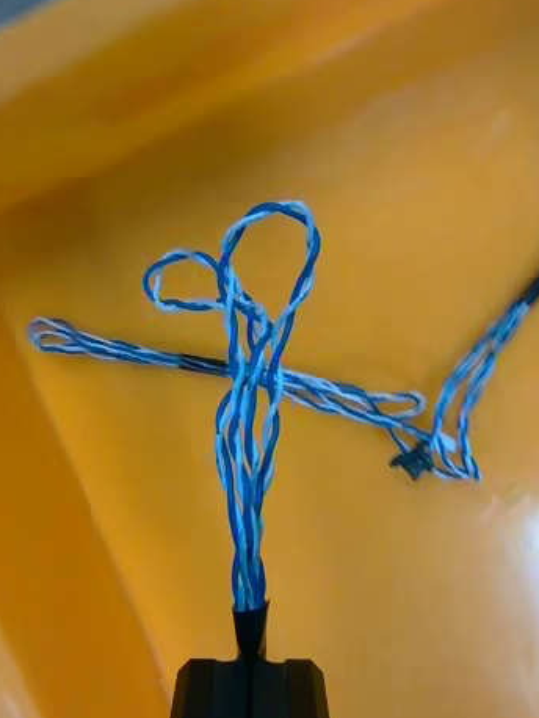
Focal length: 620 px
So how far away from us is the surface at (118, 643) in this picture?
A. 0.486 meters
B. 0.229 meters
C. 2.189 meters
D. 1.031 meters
B

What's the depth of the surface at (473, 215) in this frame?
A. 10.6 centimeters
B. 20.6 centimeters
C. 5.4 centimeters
B

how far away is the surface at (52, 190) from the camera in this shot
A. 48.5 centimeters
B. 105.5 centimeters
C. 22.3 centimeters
C

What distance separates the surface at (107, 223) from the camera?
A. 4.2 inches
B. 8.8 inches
B

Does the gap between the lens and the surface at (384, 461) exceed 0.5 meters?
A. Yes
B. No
B

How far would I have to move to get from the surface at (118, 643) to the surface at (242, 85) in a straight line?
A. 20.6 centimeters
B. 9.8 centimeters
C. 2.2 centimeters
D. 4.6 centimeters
A

